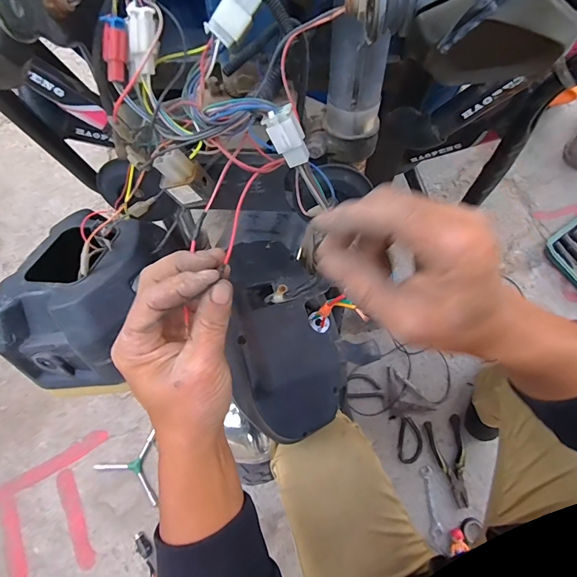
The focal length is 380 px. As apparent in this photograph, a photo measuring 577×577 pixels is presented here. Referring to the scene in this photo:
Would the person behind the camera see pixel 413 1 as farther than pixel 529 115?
No

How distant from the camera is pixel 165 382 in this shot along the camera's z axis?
0.801 feet

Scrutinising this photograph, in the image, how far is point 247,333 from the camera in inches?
13.67

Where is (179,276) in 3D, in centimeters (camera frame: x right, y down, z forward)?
(-7.0, -0.8, 24.1)

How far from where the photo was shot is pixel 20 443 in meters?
0.861

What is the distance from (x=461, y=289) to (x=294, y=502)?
335 mm

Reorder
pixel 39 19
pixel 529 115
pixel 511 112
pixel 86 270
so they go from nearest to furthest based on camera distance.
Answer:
pixel 39 19
pixel 86 270
pixel 529 115
pixel 511 112

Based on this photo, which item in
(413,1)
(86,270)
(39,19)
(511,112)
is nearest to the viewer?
(413,1)

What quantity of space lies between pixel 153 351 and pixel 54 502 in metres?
0.862

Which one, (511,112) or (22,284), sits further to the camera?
(511,112)

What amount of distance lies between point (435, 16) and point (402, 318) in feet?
0.519

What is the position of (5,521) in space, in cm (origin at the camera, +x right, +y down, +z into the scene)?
(-63.5, 52.1, 84.1)

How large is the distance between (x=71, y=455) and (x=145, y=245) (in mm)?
736

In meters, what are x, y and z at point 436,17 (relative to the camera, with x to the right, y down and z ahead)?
(0.076, -0.139, 0.192)

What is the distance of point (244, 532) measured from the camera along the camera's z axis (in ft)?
0.974

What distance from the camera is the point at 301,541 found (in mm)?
421

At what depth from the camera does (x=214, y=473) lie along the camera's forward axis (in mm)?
275

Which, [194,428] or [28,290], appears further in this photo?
[28,290]

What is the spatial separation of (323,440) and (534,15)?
0.388 m

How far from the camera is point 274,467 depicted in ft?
1.459

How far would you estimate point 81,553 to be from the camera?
2.695 feet

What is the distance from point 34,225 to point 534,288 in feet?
4.434

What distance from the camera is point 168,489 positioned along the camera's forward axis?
26.8cm
